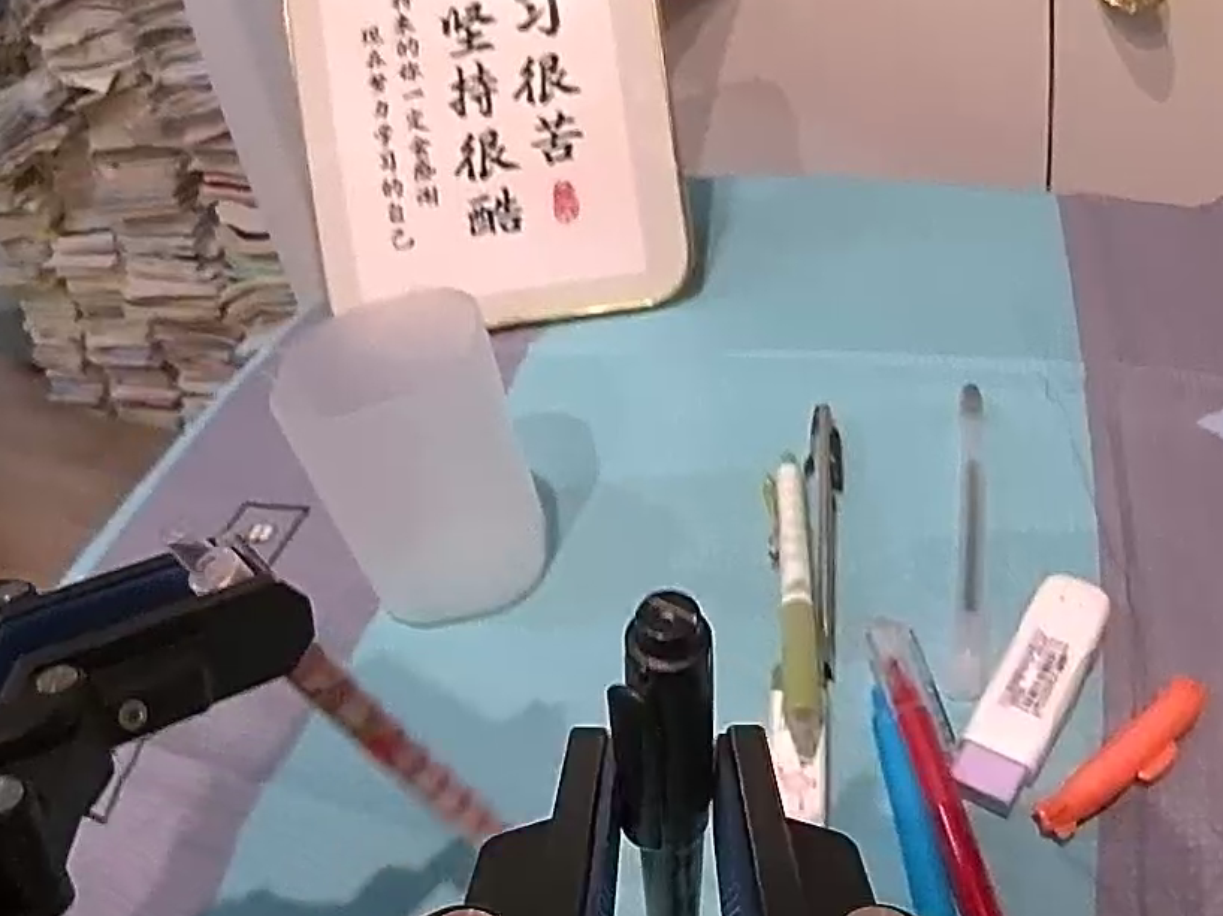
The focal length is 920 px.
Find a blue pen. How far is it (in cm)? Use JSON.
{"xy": [911, 812], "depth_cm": 23.4}
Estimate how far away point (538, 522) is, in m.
0.328
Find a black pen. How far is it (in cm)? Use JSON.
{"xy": [829, 483], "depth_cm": 33.3}
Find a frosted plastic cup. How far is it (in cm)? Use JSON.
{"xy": [417, 468], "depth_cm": 27.3}
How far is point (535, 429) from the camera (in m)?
0.395
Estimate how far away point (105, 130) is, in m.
1.022
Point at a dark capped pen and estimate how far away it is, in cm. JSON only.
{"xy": [667, 692], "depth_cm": 10.4}
